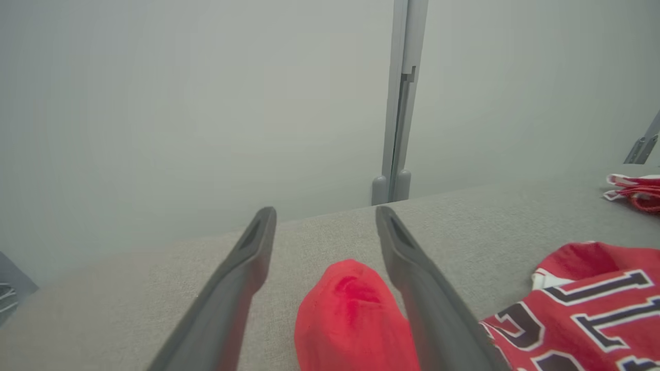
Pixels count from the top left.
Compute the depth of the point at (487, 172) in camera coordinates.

Approximately 786 mm

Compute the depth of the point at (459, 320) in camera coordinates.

Approximately 60 mm

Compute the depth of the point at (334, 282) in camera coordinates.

Approximately 191 mm

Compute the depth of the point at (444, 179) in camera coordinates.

Approximately 756 mm

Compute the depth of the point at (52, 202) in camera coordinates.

Approximately 464 mm

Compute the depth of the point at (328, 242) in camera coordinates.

Approximately 318 mm

